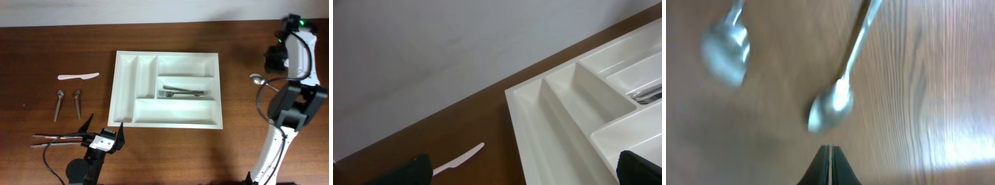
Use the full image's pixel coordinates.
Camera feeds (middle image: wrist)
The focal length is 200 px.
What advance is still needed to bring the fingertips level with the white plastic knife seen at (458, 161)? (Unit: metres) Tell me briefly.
0.218 meters.
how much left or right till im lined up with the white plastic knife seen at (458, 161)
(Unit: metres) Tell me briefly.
Looks like 0.134 meters left.
